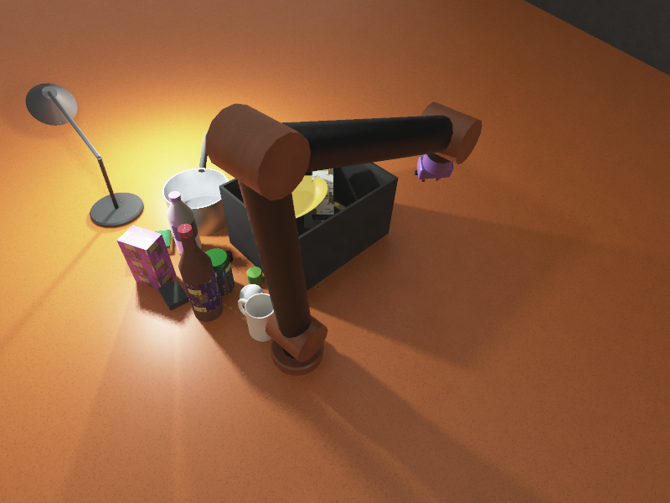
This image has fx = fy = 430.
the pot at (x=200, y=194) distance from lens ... 146.5 centimeters
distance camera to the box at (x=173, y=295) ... 115.9 centimeters
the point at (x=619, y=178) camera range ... 163.9 centimeters
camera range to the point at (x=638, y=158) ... 173.9 centimeters
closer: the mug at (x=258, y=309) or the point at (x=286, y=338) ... the point at (x=286, y=338)
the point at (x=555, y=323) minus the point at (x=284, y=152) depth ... 60.5 centimeters
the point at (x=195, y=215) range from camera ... 128.3 centimeters
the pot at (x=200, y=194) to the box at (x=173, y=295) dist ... 43.6 centimeters
